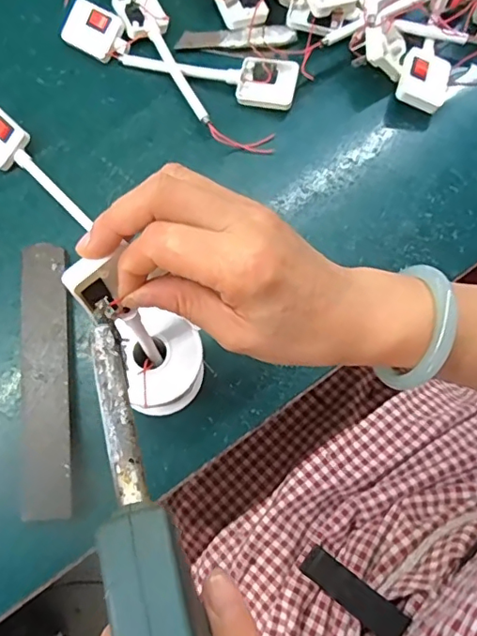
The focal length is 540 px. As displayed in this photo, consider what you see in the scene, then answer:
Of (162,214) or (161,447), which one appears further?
(161,447)

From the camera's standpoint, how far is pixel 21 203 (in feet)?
1.403

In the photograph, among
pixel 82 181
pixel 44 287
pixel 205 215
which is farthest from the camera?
pixel 82 181

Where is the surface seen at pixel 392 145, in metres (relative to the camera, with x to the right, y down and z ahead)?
(0.125, -0.141, 0.459)

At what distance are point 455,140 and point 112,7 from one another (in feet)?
1.043

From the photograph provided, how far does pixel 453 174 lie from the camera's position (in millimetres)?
455

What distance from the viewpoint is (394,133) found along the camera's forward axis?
46.6 cm

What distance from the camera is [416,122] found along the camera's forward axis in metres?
0.471

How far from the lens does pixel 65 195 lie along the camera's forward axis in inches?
16.88

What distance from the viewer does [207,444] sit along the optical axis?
1.272ft

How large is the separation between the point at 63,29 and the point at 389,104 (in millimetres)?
291

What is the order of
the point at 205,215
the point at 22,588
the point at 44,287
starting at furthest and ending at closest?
the point at 44,287, the point at 22,588, the point at 205,215

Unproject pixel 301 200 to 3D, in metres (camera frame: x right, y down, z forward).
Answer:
(0.049, -0.094, 0.440)

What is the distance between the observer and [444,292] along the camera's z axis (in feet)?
0.967

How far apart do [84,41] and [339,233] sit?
27.8 centimetres

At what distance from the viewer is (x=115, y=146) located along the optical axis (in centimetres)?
45.1

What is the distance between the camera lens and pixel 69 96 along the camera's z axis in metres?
0.461

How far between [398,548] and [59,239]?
0.362m

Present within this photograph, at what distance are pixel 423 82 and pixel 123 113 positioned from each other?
0.249m

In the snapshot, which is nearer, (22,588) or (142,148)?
(22,588)

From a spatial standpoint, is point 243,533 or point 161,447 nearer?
point 161,447

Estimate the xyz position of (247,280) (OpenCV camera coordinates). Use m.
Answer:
(0.003, -0.016, 0.229)

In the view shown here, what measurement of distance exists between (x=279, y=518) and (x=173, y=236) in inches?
13.01
